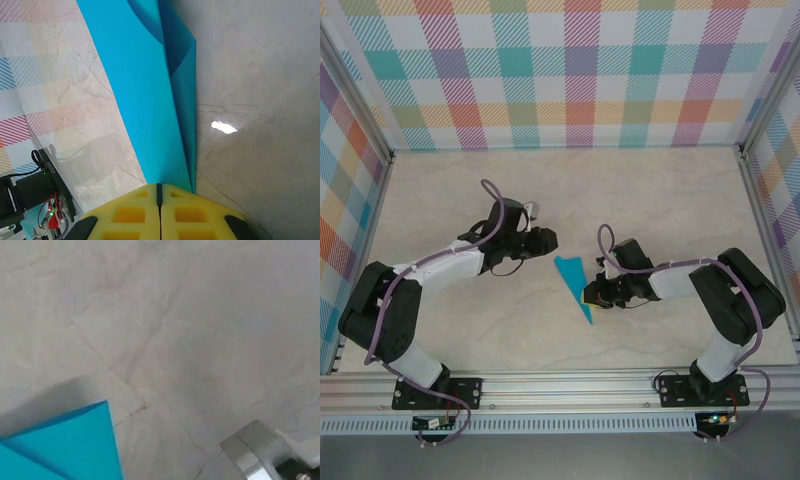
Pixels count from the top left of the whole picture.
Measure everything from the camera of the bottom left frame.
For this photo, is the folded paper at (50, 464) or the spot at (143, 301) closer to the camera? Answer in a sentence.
Weighing the folded paper at (50, 464) against the spot at (143, 301) for camera distance, the nearer is the folded paper at (50, 464).
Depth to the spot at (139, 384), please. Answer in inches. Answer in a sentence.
From the viewpoint of this photo, the spot at (139, 384) is 9.3 inches away.
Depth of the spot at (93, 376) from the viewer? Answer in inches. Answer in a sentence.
From where the picture was taken, the spot at (93, 376) is about 8.5 inches away.
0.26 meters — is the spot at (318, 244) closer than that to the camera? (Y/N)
N
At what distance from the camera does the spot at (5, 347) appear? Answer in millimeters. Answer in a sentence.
The spot at (5, 347) has a depth from the camera of 186 millimeters.
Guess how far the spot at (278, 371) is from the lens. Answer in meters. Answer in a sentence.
From where the picture was taken, the spot at (278, 371) is about 0.327 meters away.
